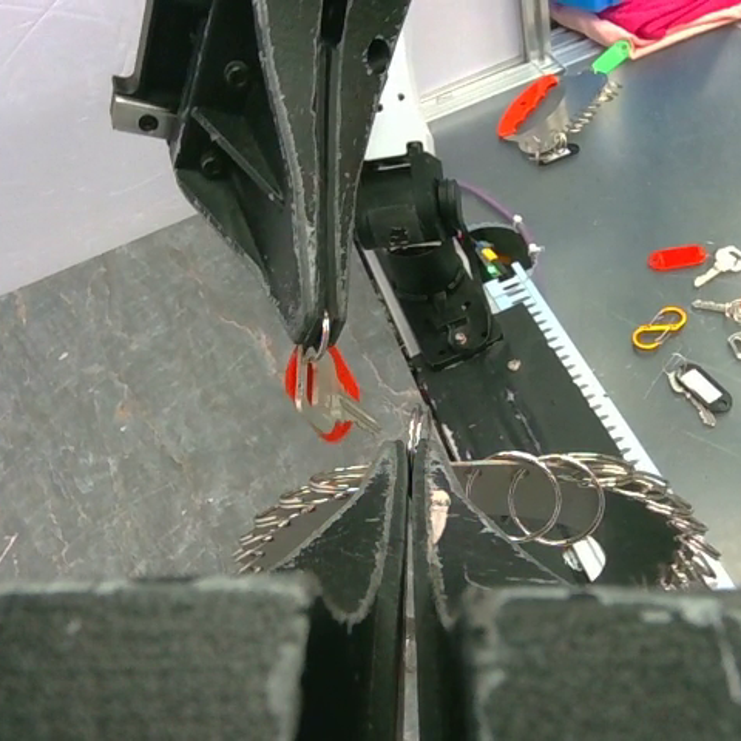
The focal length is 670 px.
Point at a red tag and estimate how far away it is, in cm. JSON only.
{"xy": [684, 255], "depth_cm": 58.1}
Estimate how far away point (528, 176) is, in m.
0.69
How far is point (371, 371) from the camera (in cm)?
58.9
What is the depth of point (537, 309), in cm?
58.7
